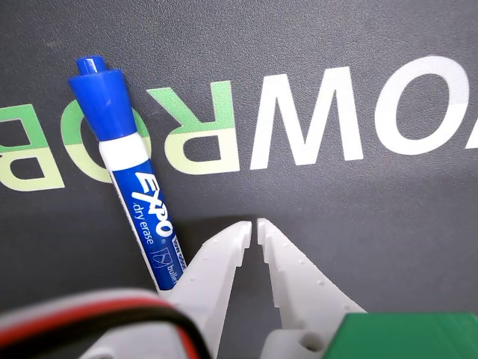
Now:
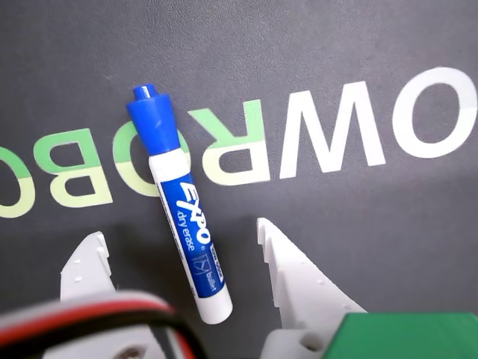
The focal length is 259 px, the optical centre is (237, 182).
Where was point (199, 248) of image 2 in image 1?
[159, 241]
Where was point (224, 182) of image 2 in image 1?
[189, 170]
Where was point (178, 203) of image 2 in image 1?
[133, 194]
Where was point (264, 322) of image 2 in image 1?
[231, 310]
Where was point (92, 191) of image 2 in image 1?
[41, 175]
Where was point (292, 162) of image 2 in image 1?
[265, 153]
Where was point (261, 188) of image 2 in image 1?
[229, 178]
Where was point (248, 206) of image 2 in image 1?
[216, 198]
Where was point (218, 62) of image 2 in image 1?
[181, 32]
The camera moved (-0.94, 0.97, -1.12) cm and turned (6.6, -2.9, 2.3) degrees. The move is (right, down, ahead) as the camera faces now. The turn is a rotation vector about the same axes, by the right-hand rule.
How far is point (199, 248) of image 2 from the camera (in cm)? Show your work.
Match in image 1: (159, 241)
Lens distortion: small
With the camera's turn undone = (159, 241) rotated by (-6.6, 2.9, -2.3) degrees = (174, 275)
Parallax in y = 275 - 248 = 27 px
Pixels from centre = 275 - 182 = 93 px
Depth = (focal length · move down - pixels from centre · move ahead) / parallax = (259 · 0.97 - 93 · (-1.12)) / 27 = (251.23 - (-104.16)) / 27 = 355.39 / 27 = 13.2 cm
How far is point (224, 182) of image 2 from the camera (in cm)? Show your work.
Match in image 1: (189, 170)
Lens distortion: small
With the camera's turn undone = (189, 170) rotated by (-6.6, 2.9, -2.3) degrees = (203, 202)
Parallax in x = 203 - 224 = -21 px
Pixels from centre = 203 - 237 = -34 px
Depth = (focal length · move right - pixels from centre · move ahead) / parallax = (259 · (-0.94) - (-34) · (-1.12)) / (-21) = (-243.46 - 38.08) / (-21) = -281.54 / (-21) = 13.4 cm
